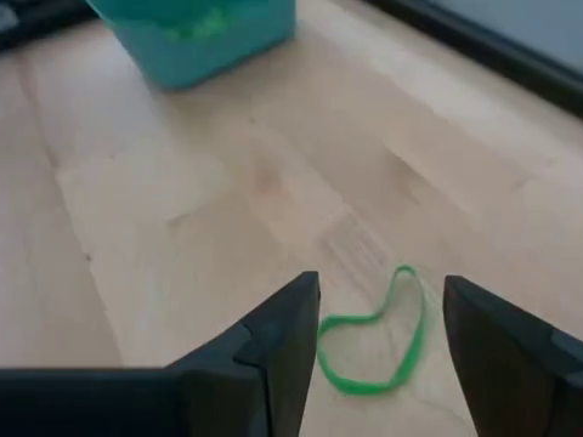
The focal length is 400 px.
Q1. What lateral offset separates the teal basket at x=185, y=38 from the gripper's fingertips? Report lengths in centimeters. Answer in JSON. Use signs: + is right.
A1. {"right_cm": -13}

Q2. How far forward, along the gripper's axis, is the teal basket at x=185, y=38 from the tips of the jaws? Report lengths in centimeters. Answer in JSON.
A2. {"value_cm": 22}

